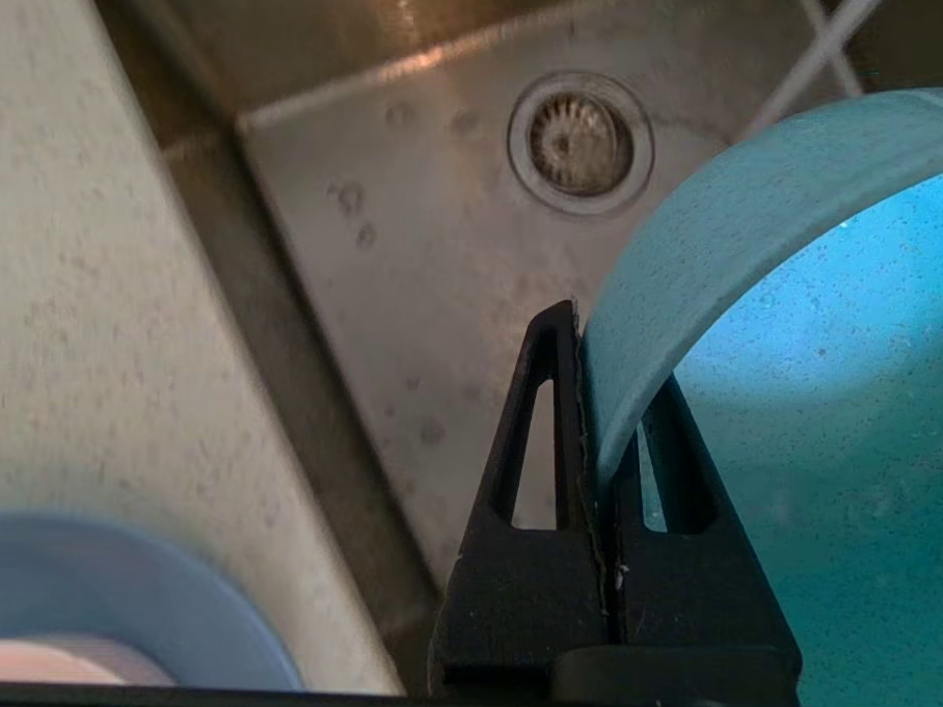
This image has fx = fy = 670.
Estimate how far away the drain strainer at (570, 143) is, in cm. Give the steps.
Real size ≈ 11.3 cm
Edges: (509, 143), (651, 143)
Apparent size = 651 - 509 = 142 px
Distance = focal length * real size / apparent size = 670 * 11.3 / 142 = 53.3 cm
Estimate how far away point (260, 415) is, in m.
0.251
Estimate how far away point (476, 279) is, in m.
0.490
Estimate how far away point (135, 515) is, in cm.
23.7
